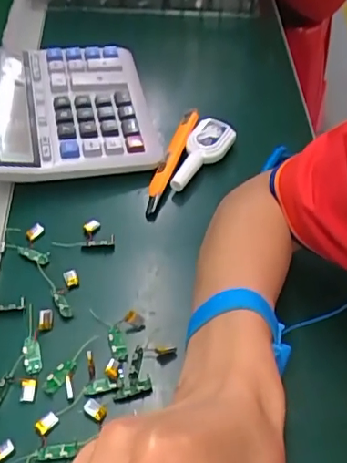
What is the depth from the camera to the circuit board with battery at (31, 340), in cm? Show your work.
Edges: (29, 304), (38, 373)
Actual span across the line of sight ≈ 5.3 cm
Span in the image = √((38 - 29)² + (373 - 304)²) = 70 px
Focal length ≈ 530 px
Depth = focal length · actual span / span in the image = 530 · 5.3 / 70 = 40.1 cm
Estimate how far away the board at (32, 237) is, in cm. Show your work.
Edges: (37, 222), (37, 266)
Actual span across the line of sight ≈ 3.7 cm
Span in the image = 266 - 222 = 44 px
Depth = focal length · actual span / span in the image = 530 · 3.7 / 44 = 44.6 cm
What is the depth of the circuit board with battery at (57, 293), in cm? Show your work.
Edges: (40, 265), (67, 319)
Actual span across the line of sight ≈ 4.9 cm
Span in the image = √((67 - 40)² + (319 - 265)²) = 60 px
Depth = focal length · actual span / span in the image = 530 · 4.9 / 60 = 43.3 cm
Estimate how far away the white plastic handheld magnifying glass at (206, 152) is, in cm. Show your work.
Edges: (224, 122), (173, 191)
Actual span across the line of sight ≈ 8.3 cm
Span in the image = √((224 - 173)² + (191 - 122)²) = 86 px
Depth = focal length · actual span / span in the image = 530 · 8.3 / 86 = 51.2 cm
